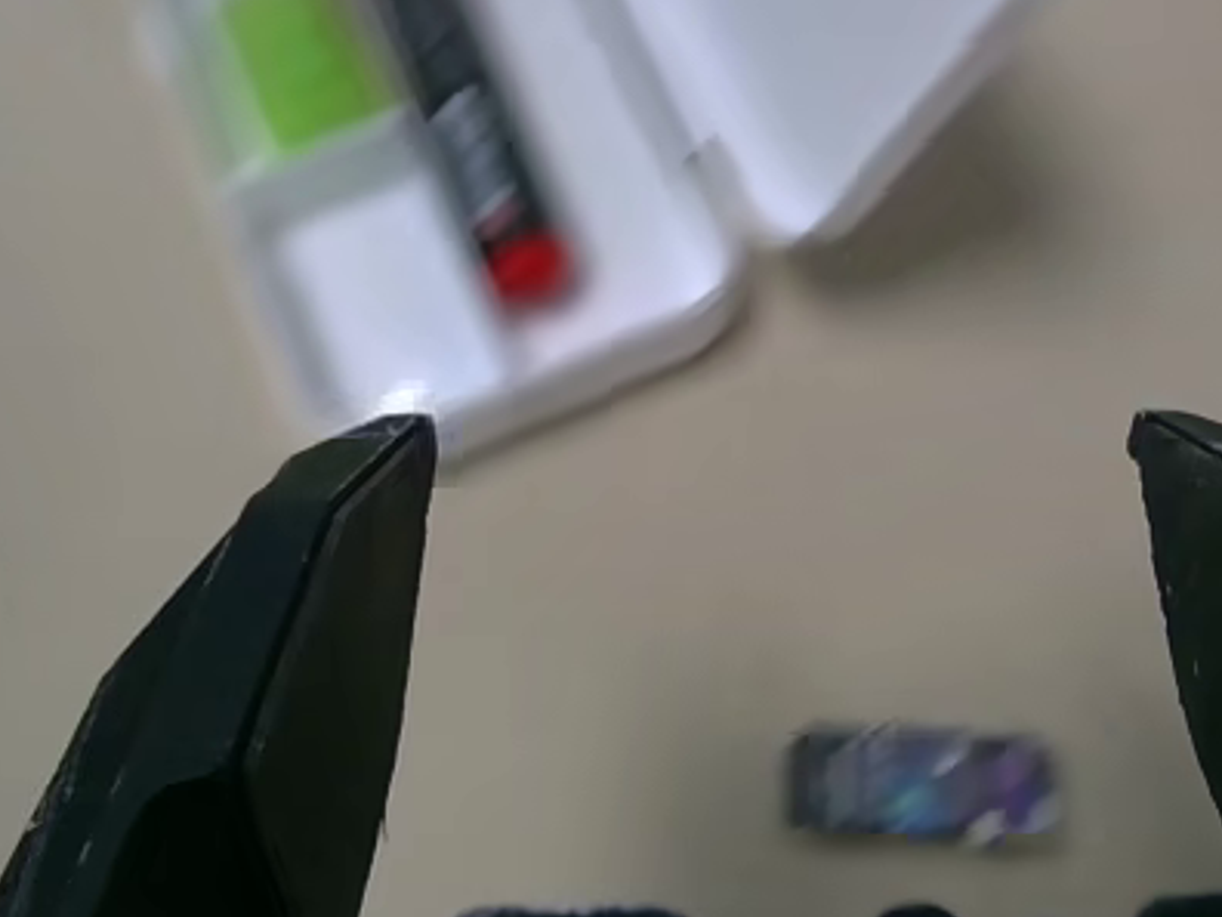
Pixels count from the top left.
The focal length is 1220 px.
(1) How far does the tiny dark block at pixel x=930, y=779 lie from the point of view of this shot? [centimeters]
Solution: 20.3
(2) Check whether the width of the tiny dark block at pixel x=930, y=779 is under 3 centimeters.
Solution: yes
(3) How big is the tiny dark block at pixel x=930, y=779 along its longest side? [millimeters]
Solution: 47
